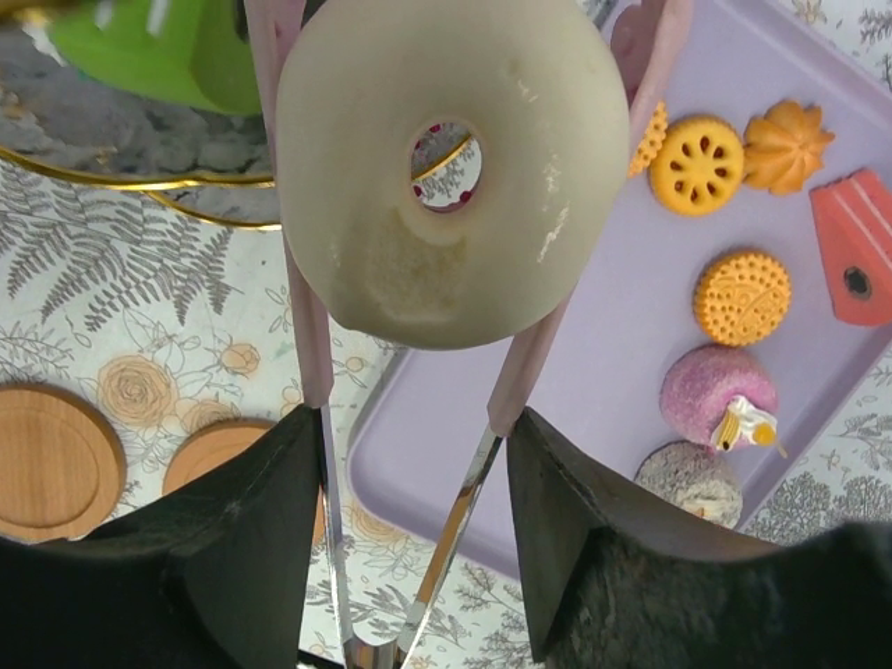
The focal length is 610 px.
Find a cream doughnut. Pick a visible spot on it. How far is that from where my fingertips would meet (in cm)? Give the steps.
Where the fingertips would meet: at (414, 416), depth ≈ 14.9 cm
Cream doughnut: at (435, 279), depth ≈ 10.7 cm
Forward = object depth - fingertip depth = 10.7 - 14.9 = -4.2 cm
Right of the fingertips ≈ 0.4 cm
Down from the fingertips ≈ -2.9 cm
Distance = sqrt(forward^2 + right^2 + down^2) = sqrt((-4.2)^2 + 0.4^2 + (-2.9)^2) = 5.1 cm
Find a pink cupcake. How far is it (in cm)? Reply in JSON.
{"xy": [718, 396], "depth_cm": 29.6}
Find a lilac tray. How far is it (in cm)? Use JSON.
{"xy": [627, 331], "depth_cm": 31.3}
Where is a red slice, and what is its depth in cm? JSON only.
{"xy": [887, 268], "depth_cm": 27.6}
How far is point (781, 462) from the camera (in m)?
0.335
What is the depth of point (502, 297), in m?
0.108
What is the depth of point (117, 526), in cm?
7.3
